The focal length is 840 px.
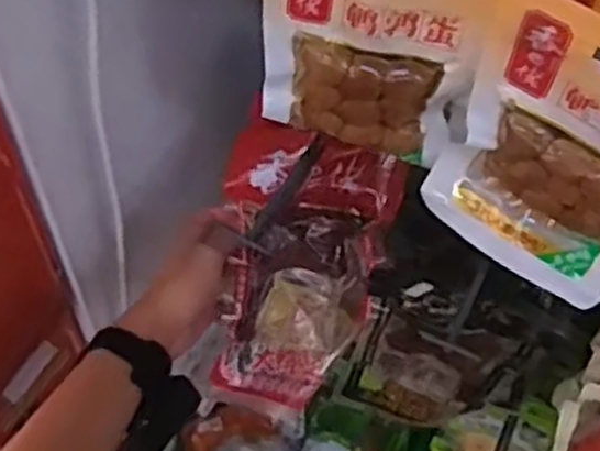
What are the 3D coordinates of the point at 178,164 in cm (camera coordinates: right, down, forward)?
(-11.2, -5.6, 77.4)

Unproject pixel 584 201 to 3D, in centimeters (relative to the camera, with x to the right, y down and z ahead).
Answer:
(15.0, -1.3, 44.2)

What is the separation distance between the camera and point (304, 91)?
477 millimetres

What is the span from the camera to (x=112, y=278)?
759 millimetres

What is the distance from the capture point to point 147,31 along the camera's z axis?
25.54 inches

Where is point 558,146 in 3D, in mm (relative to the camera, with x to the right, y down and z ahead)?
(134, -41, 432)

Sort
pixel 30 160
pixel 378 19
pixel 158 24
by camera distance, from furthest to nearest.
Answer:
1. pixel 158 24
2. pixel 30 160
3. pixel 378 19

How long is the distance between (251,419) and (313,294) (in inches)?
23.28

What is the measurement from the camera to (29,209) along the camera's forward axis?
617 millimetres

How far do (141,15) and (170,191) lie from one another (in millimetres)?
198

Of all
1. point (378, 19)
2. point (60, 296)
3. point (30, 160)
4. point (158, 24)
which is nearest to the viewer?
point (378, 19)

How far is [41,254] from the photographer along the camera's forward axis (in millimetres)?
666

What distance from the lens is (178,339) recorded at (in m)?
0.629

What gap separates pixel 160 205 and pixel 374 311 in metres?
0.237

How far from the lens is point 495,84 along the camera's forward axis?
433 mm

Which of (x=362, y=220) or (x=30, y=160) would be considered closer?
(x=30, y=160)

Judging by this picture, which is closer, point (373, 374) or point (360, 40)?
point (360, 40)

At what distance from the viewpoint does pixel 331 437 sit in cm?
122.9

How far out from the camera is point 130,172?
2.361ft

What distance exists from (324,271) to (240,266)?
6.9 cm

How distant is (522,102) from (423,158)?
8.4cm

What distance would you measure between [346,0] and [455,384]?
39.9cm

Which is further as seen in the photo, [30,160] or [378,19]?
[30,160]
